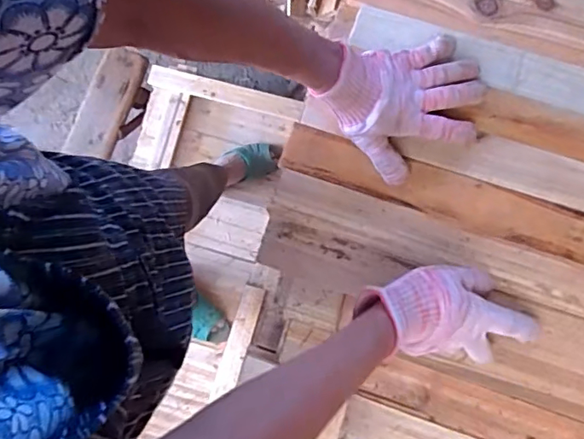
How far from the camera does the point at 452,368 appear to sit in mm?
595

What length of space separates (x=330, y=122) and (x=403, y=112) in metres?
0.083

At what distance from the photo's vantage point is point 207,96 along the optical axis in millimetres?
1341

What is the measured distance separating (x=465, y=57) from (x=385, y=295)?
0.271 metres

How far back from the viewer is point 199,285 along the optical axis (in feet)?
4.455

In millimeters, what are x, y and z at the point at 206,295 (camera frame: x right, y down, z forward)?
(-210, 183, 1360)

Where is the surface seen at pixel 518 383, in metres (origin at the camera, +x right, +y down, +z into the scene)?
(0.252, 0.176, 0.589)

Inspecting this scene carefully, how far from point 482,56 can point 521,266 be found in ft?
0.746

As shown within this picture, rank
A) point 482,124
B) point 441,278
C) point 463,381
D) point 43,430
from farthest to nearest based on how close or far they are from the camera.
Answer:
point 463,381
point 482,124
point 441,278
point 43,430

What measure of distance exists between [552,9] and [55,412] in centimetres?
59.4

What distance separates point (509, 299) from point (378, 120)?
0.741 feet

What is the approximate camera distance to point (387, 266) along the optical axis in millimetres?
548

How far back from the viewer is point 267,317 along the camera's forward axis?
0.673 m

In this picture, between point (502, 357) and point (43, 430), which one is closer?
point (43, 430)

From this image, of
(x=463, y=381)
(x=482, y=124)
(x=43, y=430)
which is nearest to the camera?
(x=43, y=430)

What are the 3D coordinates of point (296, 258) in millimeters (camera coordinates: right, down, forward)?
(6, 38, 558)

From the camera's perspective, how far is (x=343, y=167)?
1.826ft

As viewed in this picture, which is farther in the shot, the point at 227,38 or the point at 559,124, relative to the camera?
the point at 559,124

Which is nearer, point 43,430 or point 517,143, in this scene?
point 43,430

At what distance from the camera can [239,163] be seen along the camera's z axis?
133.6 cm

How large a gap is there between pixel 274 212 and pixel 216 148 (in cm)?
85.5

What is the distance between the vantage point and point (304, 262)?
55.8cm

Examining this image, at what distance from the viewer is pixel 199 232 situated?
1.366 metres
